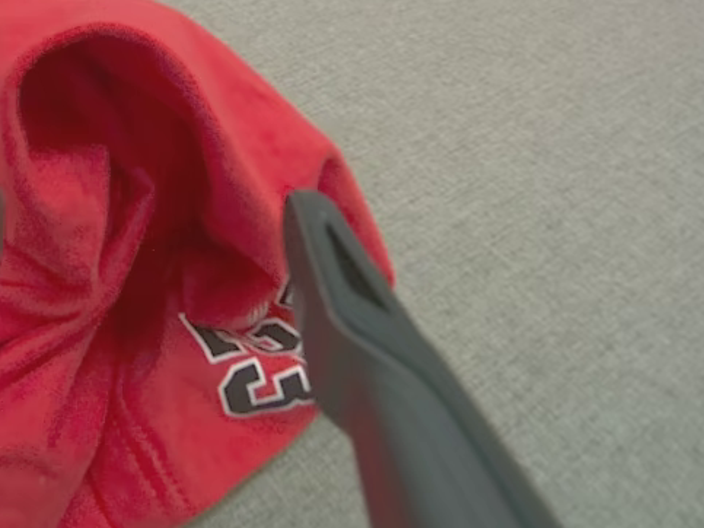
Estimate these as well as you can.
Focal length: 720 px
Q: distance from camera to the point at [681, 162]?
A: 33.5 cm
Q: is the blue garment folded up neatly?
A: no, the garment is red, and it's crumpled rather than neatly folded.
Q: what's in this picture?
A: a crumpled piece of red fabric with black and white lettering lies on a grey textured surface, with a dark gripper finger in front of it.
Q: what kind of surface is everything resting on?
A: it's a plain grey surface with a woven, fabric-like texture.
